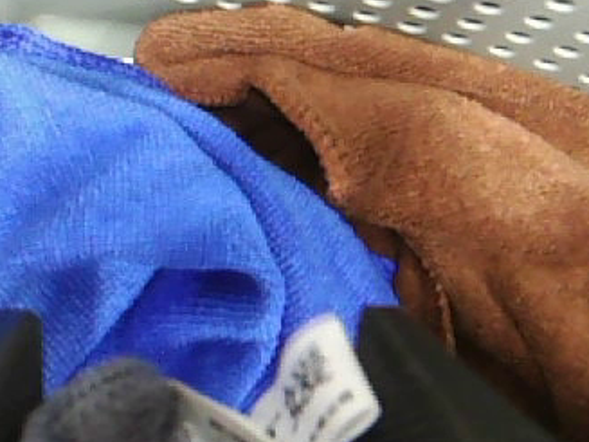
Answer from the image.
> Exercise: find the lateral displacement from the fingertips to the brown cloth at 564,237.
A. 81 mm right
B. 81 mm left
A. 81 mm right
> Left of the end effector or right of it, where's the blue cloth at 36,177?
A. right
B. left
B. left
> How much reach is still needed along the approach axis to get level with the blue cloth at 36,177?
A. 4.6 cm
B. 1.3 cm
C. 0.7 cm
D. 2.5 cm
A. 4.6 cm
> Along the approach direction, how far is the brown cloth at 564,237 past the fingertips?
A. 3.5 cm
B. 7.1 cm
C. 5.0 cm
B. 7.1 cm
